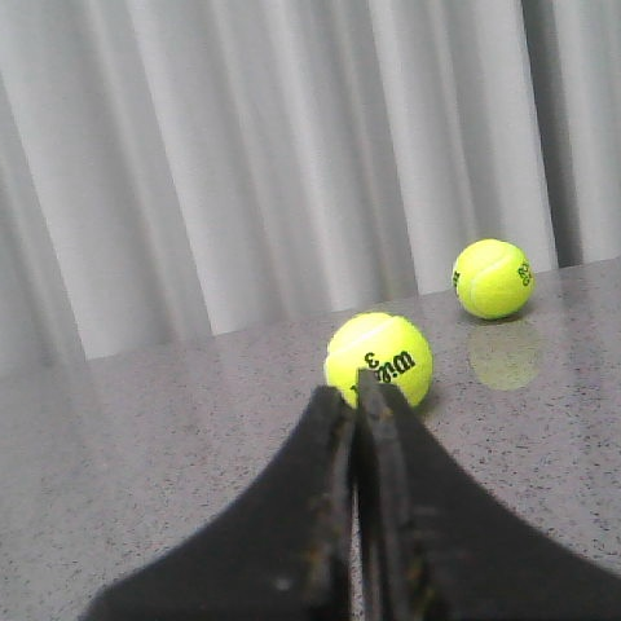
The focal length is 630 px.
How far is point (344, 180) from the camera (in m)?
0.661
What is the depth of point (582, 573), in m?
0.063
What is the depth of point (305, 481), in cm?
8.2
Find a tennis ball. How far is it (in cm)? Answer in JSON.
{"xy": [379, 342], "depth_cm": 38.1}
